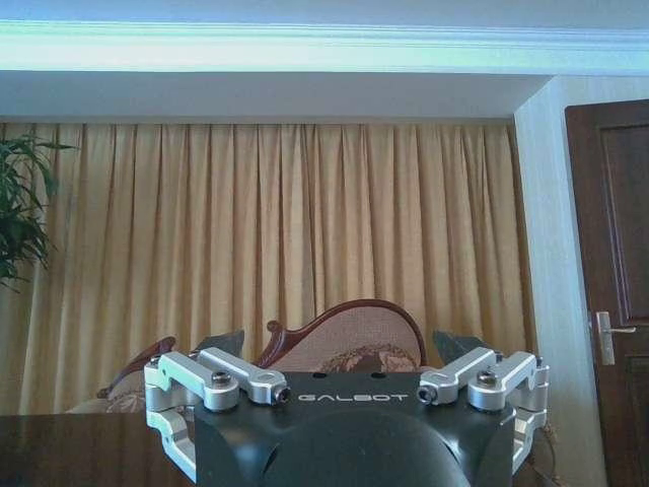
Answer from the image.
Q1. Straight-line distance, the dark door at <613, 294> to the spot at pixel <363, 203>, in m? Roughly is fine.
A1. It's about 1.5 meters.

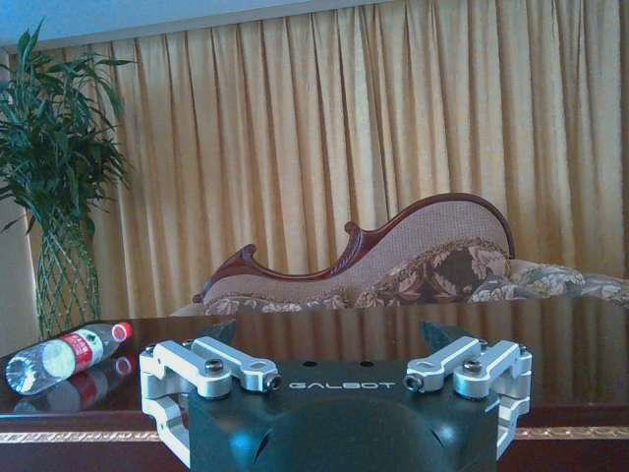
Q2. Straight-line distance, the spot at pixel <550, 235> to the tabletop at <570, 345>, in m? Roughly is fine.
A2. It's about 2.2 meters.

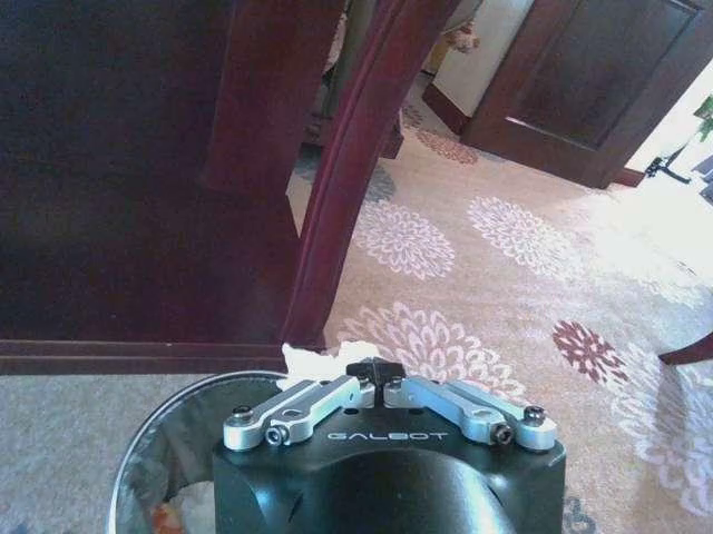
Q3. Straight-line distance, the spot at pixel <59, 474> to the spot at pixel <261, 102>, in m? Roughly is fine.
A3. It's about 0.7 meters.

